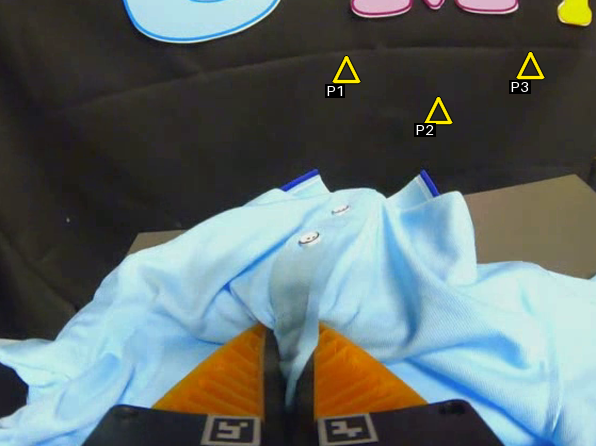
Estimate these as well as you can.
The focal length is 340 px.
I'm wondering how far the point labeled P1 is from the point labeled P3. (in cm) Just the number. 43.0
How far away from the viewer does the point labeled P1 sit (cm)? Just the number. 54.1
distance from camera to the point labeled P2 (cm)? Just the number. 60.8
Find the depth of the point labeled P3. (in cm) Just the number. 53.8
